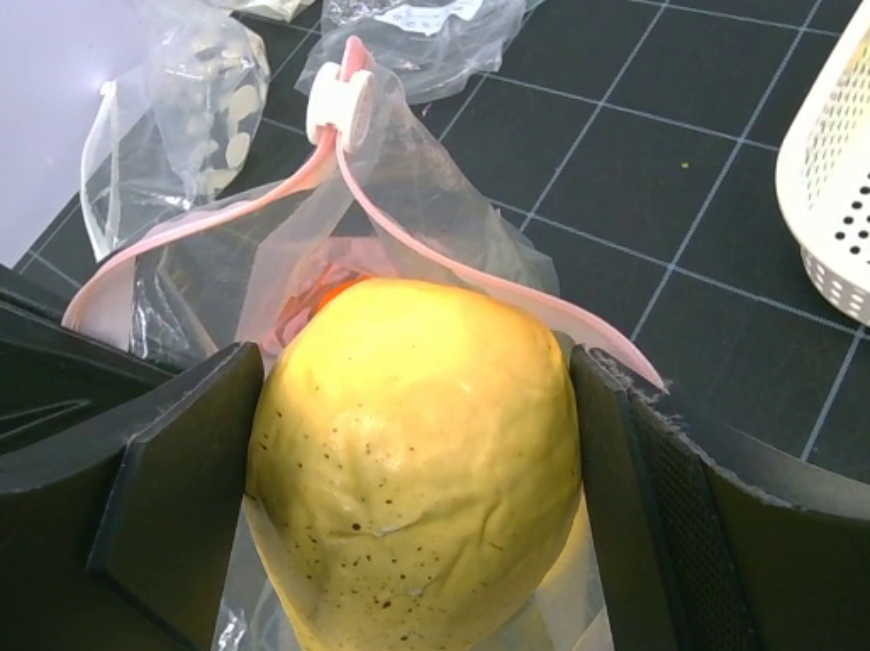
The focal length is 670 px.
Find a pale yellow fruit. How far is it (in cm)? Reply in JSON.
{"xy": [414, 482], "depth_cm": 11.2}
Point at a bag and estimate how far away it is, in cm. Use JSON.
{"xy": [436, 12], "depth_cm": 57.6}
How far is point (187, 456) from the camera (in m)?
0.10
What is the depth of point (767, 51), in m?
0.48
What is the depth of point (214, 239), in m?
0.14
